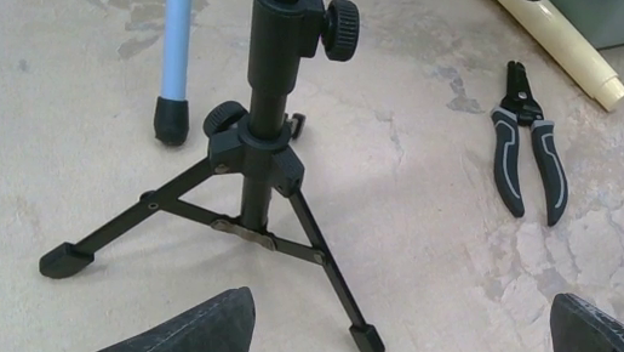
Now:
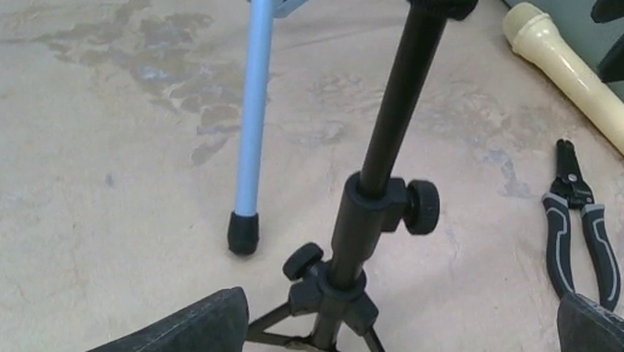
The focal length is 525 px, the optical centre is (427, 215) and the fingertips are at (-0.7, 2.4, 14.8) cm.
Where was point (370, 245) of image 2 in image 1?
[289, 74]
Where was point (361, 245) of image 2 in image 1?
[279, 73]
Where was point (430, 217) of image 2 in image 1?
[348, 39]
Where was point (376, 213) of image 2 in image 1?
[288, 17]
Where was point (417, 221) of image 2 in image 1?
[335, 42]
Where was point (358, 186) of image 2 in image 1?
out of view
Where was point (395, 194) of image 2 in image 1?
[310, 4]
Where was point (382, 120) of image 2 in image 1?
out of view
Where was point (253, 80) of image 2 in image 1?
out of view
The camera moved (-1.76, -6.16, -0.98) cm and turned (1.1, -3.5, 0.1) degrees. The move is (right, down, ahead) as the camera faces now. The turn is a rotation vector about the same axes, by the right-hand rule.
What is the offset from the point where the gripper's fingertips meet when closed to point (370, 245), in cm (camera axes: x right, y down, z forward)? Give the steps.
In image 1: (289, 74)
Lens distortion: small
Corrected for the turn = (289, 74) rotated by (-1.1, 3.5, -0.1) degrees = (323, 87)
Disparity in y = 87 - 245 = -158 px
Pixels from centre = 87 - 215 = -128 px
Depth = (focal length * move down - pixels from centre * move ahead) / disparity = (525 * (-6.16) - (-128) * (-0.98)) / (-158) = (-3234 - 125.44) / (-158) = -3359.44 / (-158) = 21.3 cm
Right of the camera = (x - centre x) * depth / focal length = (370 - 427) * 21.3 / 525 = -2.3 cm
Down from the camera = (y - centre y) * depth / focal length = (245 - 215) * 21.3 / 525 = 1.2 cm
Offset = (right, down, depth) - fingertips = (-2.3, 1.2, 21.3) - (-0.7, 2.4, 14.8) = (-1.6, -1.2, 6.5) cm
Is that point where the fingertips would close? no
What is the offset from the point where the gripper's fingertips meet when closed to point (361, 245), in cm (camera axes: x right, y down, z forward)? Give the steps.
In image 1: (279, 73)
Lens distortion: small
Corrected for the turn = (279, 73) rotated by (-1.1, 3.5, -0.1) degrees = (313, 86)
Disparity in y = 86 - 245 = -159 px
Pixels from centre = 86 - 215 = -129 px
Depth = (focal length * move down - pixels from centre * move ahead) / disparity = (525 * (-6.16) - (-129) * (-0.98)) / (-159) = (-3234 - 126.42) / (-159) = -3360.42 / (-159) = 21.1 cm
Right of the camera = (x - centre x) * depth / focal length = (361 - 427) * 21.1 / 525 = -2.7 cm
Down from the camera = (y - centre y) * depth / focal length = (245 - 215) * 21.1 / 525 = 1.2 cm
Offset = (right, down, depth) - fingertips = (-2.7, 1.2, 21.1) - (-0.7, 2.4, 14.8) = (-2.0, -1.2, 6.3) cm
Is that point where the fingertips would close? no
